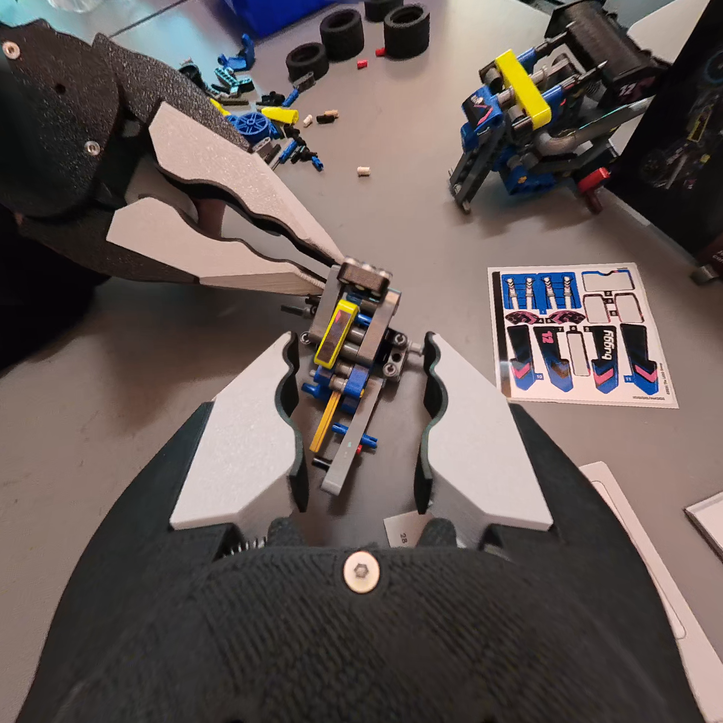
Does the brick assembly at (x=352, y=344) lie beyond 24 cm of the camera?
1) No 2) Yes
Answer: 1
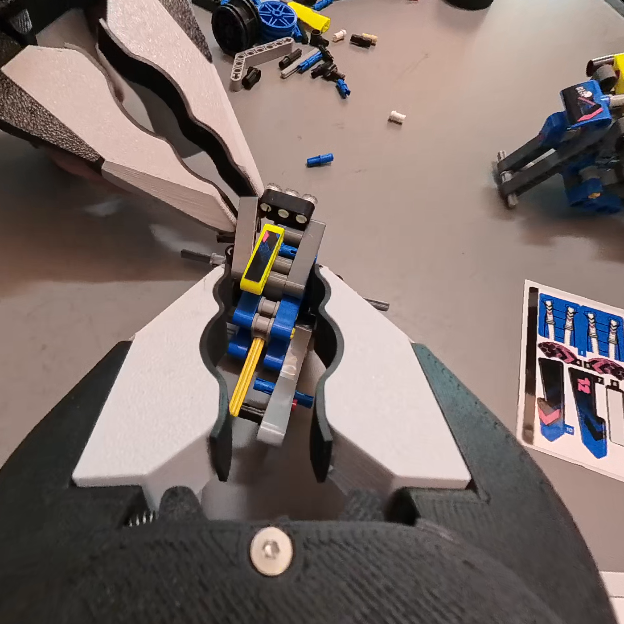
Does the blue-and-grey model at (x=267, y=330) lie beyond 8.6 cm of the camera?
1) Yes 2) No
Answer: 1
